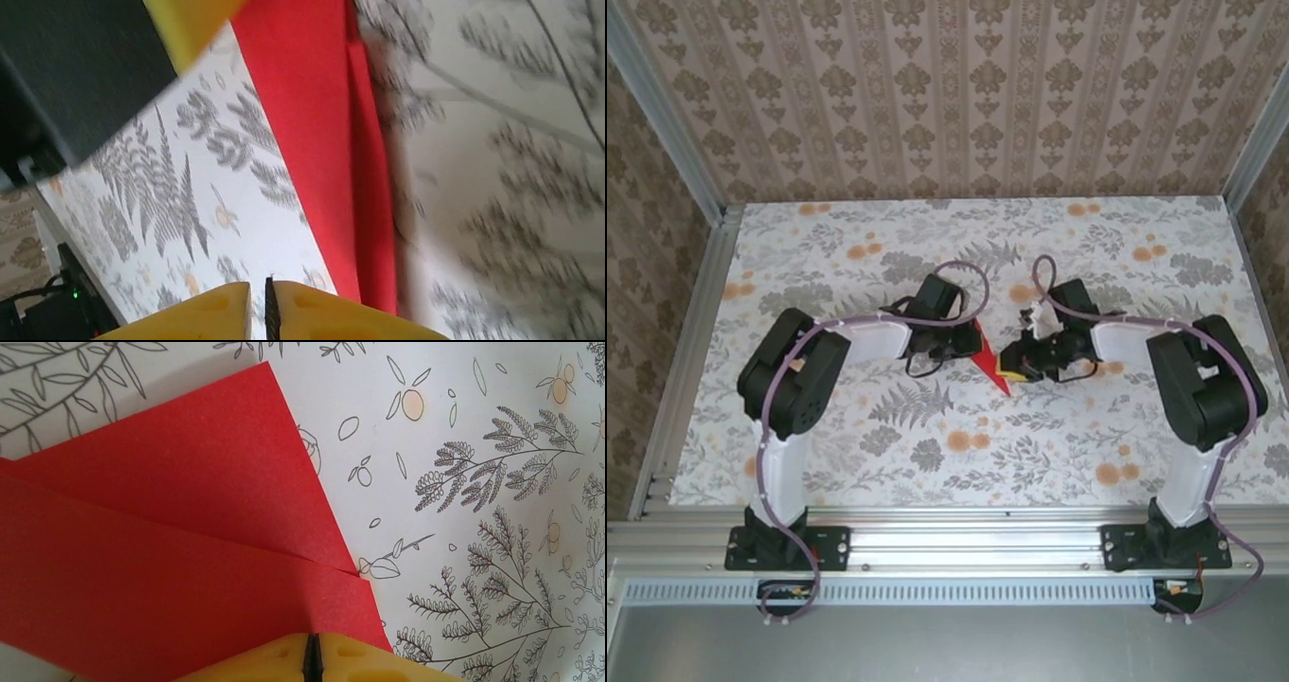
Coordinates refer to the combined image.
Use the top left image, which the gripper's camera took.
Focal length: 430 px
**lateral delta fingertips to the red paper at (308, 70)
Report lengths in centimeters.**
Probably 1.2 centimeters to the right.

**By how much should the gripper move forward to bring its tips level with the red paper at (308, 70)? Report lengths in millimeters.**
33 millimeters forward.

